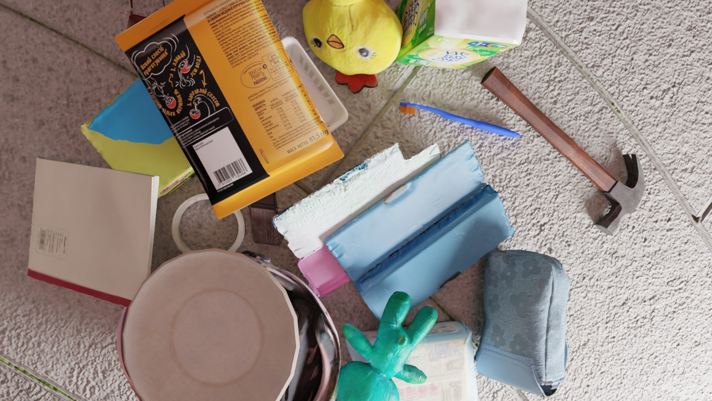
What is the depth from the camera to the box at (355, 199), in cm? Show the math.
Edge pixels: (288, 246), (440, 151)
Actual size across the line of sight ≈ 23.1 cm
Apparent size = √((440 − 288)² + (246 − 151)²) = 179 px
Focal length ≈ 510 px
Distance = focal length × actual size / apparent size = 510 × 23.1 / 179 = 65.8 cm
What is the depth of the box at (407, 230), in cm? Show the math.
Edge pixels: (356, 289), (497, 191)
Actual size across the line of sight ≈ 22.7 cm
Apparent size = √((497 − 356)² + (289 − 191)²) = 172 px
Distance = focal length × actual size / apparent size = 510 × 22.7 / 172 = 67.3 cm
